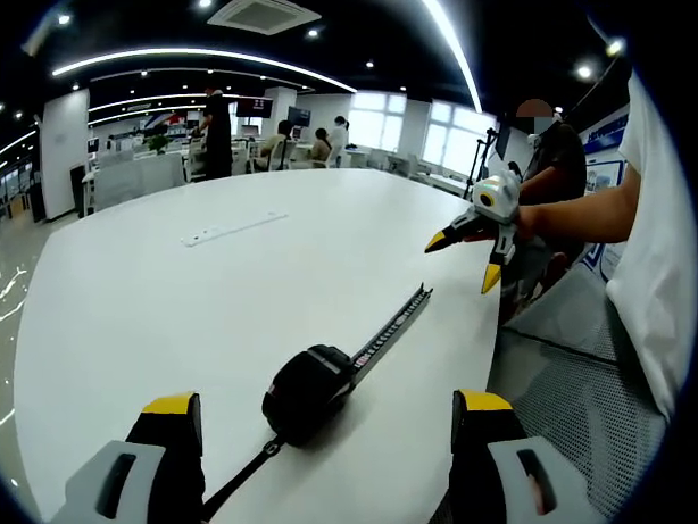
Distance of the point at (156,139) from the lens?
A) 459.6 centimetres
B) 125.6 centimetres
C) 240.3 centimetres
C
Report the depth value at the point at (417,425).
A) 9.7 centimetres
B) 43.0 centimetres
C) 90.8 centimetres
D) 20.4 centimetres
D
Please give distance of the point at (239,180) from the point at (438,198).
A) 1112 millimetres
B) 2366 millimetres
A
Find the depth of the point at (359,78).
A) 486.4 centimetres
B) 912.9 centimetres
A
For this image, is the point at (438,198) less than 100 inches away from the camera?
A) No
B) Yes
B
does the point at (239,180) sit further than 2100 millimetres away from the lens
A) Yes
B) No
B
